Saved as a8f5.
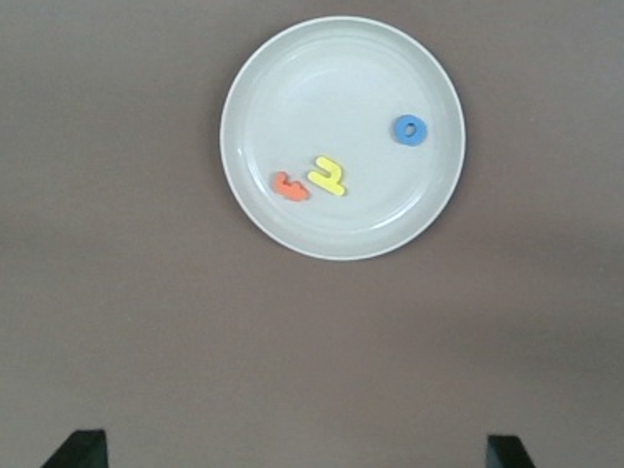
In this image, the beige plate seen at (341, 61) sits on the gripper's right.
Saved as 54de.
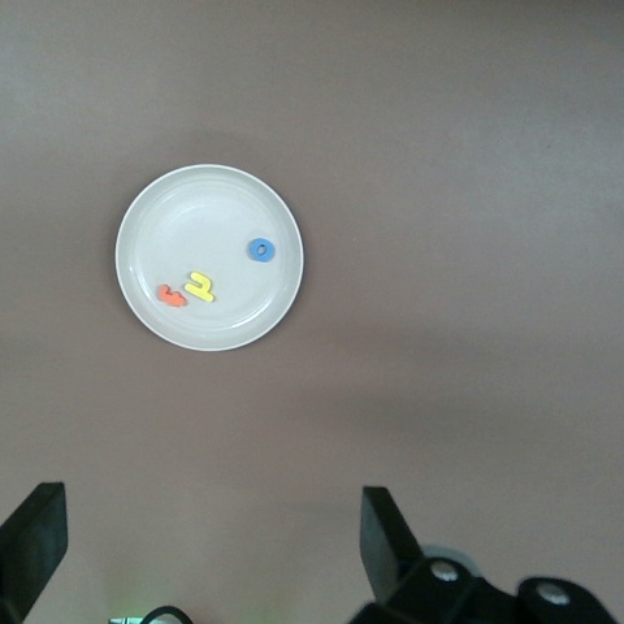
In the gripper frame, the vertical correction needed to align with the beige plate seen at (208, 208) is 5 inches up.
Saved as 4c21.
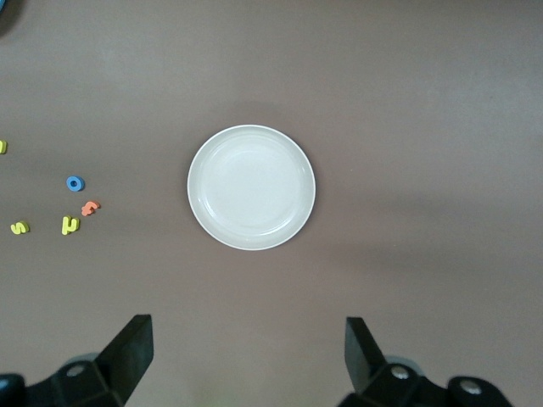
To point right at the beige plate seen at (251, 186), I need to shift 1 inch to the left and 2 inches up.
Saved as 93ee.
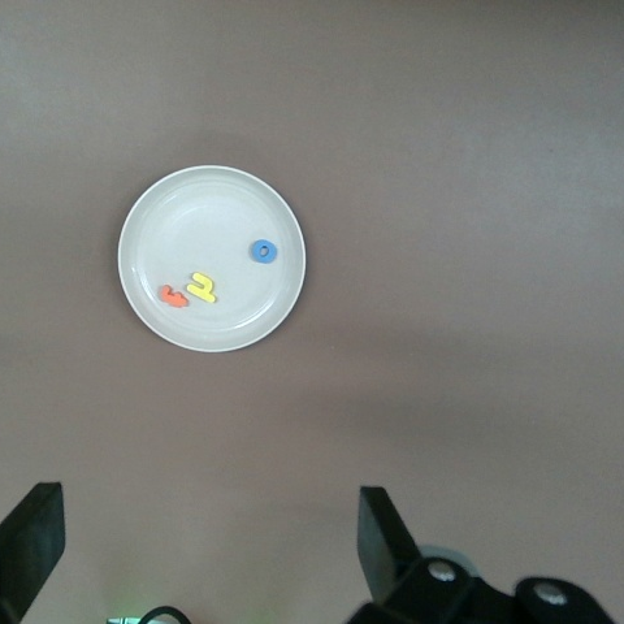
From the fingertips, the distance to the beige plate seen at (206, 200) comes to 16 inches.
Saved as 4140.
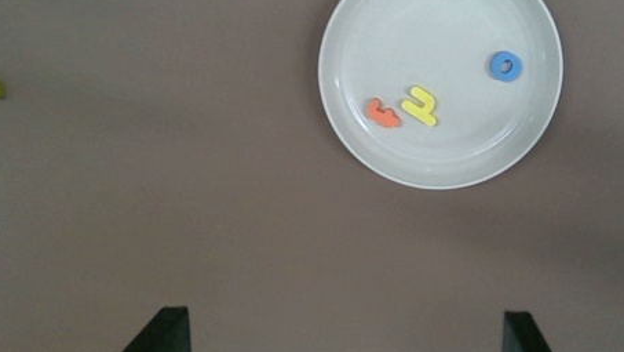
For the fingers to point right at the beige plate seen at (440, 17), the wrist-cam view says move up.
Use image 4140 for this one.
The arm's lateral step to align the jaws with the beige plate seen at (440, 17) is 2 inches to the right.
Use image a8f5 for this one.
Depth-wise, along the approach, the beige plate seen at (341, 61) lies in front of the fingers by 15 inches.
